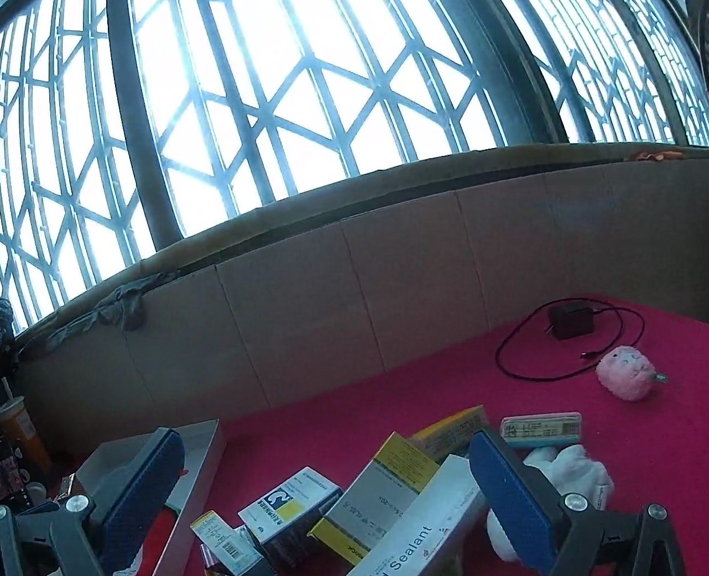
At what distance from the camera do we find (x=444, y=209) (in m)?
0.53

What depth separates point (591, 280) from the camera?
591 mm

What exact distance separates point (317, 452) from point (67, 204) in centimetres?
83.6

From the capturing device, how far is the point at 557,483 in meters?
0.17

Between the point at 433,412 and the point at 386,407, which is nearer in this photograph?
the point at 433,412

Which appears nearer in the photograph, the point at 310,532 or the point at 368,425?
the point at 310,532

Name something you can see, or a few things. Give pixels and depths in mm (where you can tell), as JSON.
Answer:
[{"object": "white Liquid Sealant box", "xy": [397, 570], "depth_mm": 159}, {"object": "pink plush", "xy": [627, 373]}, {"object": "white plush", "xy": [574, 476], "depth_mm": 165}]

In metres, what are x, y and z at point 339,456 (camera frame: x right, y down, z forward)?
(-0.015, 0.192, 0.359)

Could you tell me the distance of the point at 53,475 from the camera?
36.5 cm

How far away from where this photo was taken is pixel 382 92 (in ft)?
2.36

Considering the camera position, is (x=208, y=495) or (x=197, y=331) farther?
(x=197, y=331)

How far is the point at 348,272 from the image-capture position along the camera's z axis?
1.698 feet

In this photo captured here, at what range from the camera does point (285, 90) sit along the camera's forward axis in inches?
26.92

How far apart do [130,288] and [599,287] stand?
0.90m

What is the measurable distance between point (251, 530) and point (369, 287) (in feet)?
1.25

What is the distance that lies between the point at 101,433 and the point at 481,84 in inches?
46.81

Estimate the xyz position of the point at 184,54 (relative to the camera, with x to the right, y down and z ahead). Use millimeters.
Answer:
(-391, -596, 619)
